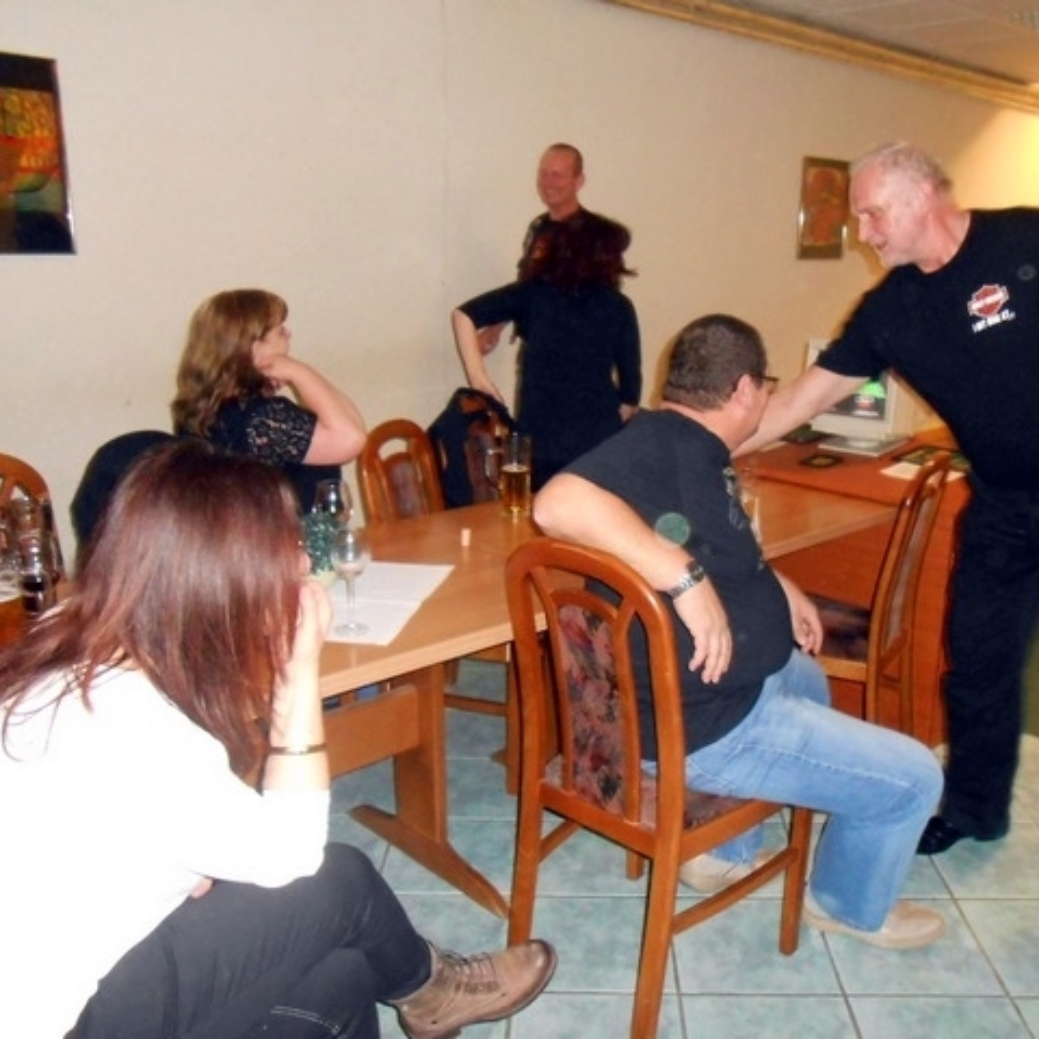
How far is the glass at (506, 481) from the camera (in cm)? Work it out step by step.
Endpoints: (511, 432), (513, 519)
Real span ≈ 24.4 cm
Apparent span = √((513 − 511)² + (519 − 432)²) = 87 px
Focal length ≈ 1040 px
Distance = focal length × real span / apparent span = 1040 × 24.4 / 87 = 291.7 cm
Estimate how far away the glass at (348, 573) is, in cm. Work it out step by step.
Endpoints: (350, 527), (350, 632)
Real span ≈ 19.5 cm
Apparent span = 632 − 527 = 105 px
Distance = focal length × real span / apparent span = 1040 × 19.5 / 105 = 193.1 cm
